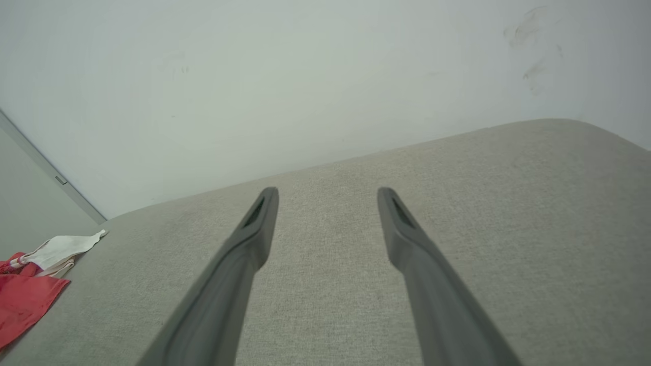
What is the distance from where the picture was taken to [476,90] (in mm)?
554

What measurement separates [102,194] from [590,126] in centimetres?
130.8

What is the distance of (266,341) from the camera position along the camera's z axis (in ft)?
0.734

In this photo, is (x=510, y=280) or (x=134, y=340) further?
(x=134, y=340)

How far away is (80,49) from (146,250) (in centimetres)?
57.4

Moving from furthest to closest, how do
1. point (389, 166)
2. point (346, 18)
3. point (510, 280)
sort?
1. point (346, 18)
2. point (389, 166)
3. point (510, 280)

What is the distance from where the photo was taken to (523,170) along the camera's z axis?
30.6cm

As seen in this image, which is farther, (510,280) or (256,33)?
(256,33)

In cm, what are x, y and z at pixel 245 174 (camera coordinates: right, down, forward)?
(-23.5, -1.8, 74.5)

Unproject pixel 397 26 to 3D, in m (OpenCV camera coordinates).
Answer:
(0.152, -0.318, 0.505)

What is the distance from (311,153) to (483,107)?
0.436 meters

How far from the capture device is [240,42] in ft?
1.806

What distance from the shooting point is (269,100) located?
61.5 cm

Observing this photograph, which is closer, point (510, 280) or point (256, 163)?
point (510, 280)

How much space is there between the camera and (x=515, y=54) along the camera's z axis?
507mm

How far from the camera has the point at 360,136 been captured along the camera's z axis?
0.643 m

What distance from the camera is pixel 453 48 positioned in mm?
516

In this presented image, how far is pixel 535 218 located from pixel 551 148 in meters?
0.153

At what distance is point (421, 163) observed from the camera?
0.384 meters

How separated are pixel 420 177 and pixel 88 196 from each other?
1126 mm

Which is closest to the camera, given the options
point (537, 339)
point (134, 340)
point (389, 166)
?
point (537, 339)

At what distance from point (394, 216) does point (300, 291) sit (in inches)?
7.83

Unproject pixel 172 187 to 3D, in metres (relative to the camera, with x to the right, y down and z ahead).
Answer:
(-0.496, 0.024, 0.804)
